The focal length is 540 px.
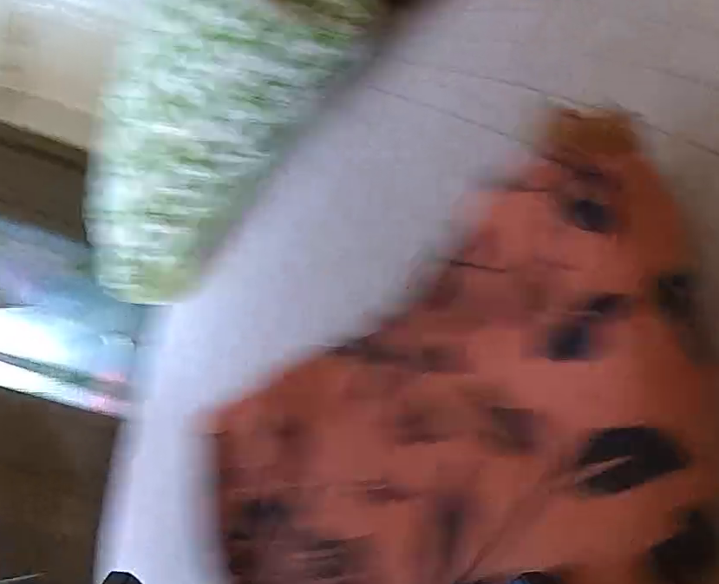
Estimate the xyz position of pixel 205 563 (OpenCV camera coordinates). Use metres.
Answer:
(-0.109, 0.188, 0.332)

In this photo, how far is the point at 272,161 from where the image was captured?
56.6 cm

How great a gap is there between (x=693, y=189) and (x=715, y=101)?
0.147 ft

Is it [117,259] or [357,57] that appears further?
[117,259]

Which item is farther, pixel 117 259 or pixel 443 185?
pixel 117 259

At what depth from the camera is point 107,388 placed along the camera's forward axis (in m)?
1.06

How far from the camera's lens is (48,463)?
959 millimetres

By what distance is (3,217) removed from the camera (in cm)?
96.6

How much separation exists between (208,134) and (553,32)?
0.34 metres

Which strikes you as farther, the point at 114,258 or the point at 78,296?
the point at 78,296

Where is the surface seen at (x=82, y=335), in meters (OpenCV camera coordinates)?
(-0.582, 0.069, 1.034)

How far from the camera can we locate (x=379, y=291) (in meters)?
0.30

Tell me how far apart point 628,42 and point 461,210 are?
12.8 cm

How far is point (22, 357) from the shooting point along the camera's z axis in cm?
97.2

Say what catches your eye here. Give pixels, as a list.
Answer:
- garment (486, 442)

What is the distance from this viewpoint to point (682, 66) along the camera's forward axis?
7.41 inches

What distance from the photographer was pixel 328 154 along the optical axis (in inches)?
17.86

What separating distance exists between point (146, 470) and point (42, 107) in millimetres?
1015
